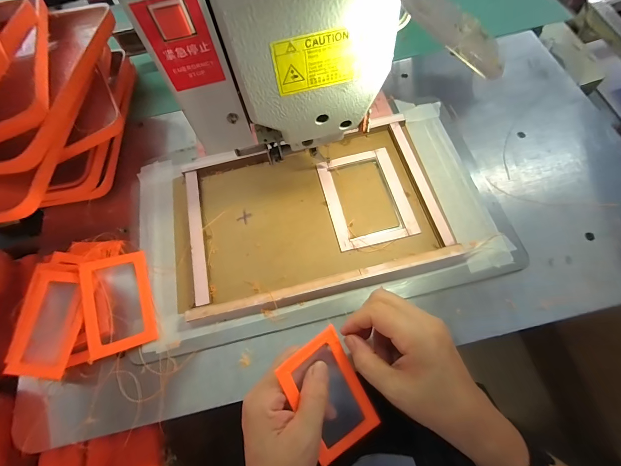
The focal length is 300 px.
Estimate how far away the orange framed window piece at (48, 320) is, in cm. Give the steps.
Edge pixels: (66, 264), (31, 377)
Real size: about 12.5 cm
Size in the image = sqrt((66 - 31)^2 + (377 - 264)^2) = 118 px
Depth = focal length * real size / size in the image = 300 * 12.5 / 118 = 31.8 cm
